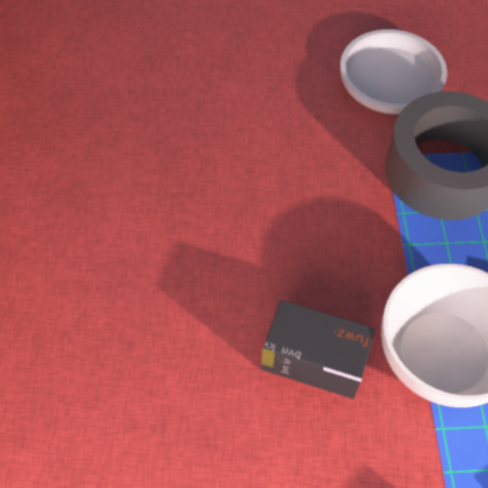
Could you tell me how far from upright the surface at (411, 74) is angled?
Approx. 90°
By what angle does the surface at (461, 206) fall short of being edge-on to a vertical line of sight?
Approx. 0°
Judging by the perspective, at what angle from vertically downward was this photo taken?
Approx. 32°
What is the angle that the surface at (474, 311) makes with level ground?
Approx. 50°
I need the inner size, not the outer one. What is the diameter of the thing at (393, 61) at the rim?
Approx. 10 cm
